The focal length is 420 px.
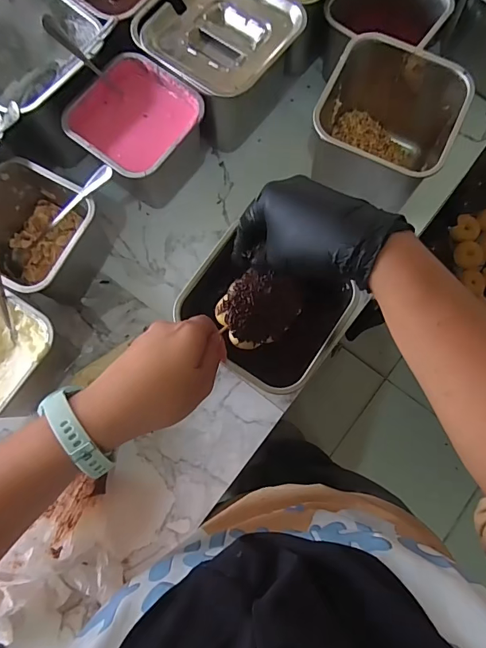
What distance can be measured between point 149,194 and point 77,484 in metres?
0.326

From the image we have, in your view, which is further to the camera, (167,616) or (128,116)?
(128,116)

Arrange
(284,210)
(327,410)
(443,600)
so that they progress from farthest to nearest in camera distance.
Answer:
(327,410) > (284,210) > (443,600)

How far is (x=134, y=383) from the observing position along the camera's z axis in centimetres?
26.8

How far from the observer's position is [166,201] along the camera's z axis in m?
0.523

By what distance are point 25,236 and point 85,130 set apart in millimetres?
135

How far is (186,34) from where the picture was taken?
0.464 metres

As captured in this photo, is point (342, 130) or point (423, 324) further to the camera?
point (342, 130)

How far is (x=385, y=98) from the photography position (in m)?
0.492

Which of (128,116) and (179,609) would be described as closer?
(179,609)

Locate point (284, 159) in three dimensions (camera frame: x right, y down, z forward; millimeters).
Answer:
(53, -206, 541)

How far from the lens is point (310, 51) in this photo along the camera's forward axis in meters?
0.558

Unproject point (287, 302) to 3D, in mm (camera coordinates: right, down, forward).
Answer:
(44, -20, 410)

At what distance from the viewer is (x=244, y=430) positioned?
1.500 feet

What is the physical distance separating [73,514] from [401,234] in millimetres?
358

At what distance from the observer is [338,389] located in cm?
124.5

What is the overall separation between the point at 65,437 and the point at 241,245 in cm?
19.5

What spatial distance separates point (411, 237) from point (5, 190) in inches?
16.49

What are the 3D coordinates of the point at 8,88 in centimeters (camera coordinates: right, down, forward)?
(-28.1, -28.3, 54.1)

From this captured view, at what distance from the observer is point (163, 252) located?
1.687ft

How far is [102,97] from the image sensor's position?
18.58 inches

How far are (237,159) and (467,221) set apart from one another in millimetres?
780

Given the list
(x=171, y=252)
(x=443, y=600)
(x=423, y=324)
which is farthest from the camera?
(x=171, y=252)
